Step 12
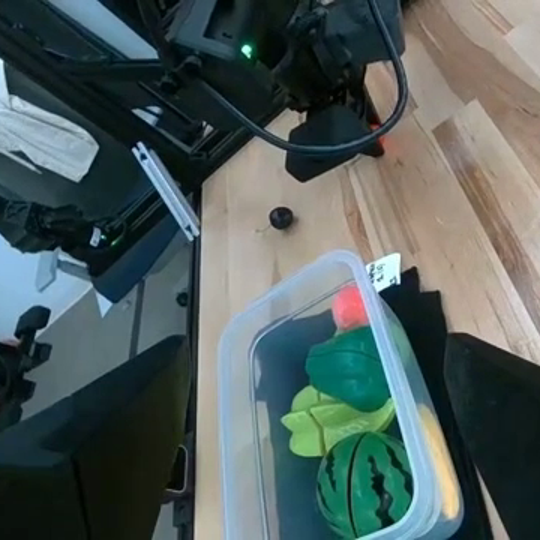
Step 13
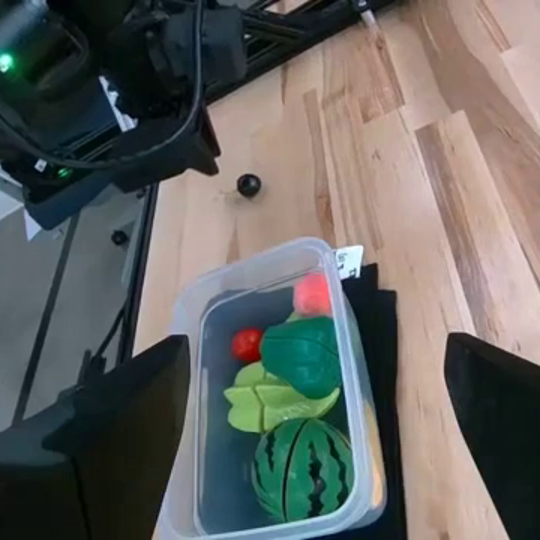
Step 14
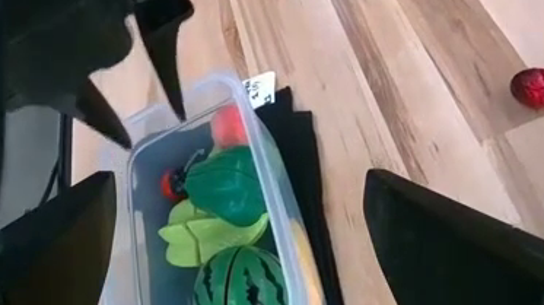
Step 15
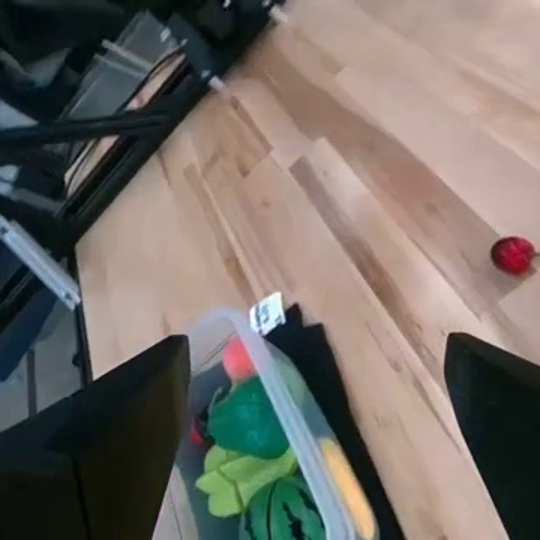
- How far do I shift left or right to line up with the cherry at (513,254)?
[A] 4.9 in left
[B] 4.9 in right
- [B] 4.9 in right
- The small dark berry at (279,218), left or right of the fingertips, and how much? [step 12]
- 0.4 in left
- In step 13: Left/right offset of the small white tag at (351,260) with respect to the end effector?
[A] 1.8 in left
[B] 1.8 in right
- [B] 1.8 in right
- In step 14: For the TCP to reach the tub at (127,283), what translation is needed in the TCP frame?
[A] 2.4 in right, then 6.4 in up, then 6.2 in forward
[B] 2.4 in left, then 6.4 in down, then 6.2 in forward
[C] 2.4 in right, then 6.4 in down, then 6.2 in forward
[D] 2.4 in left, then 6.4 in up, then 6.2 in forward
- [B] 2.4 in left, then 6.4 in down, then 6.2 in forward
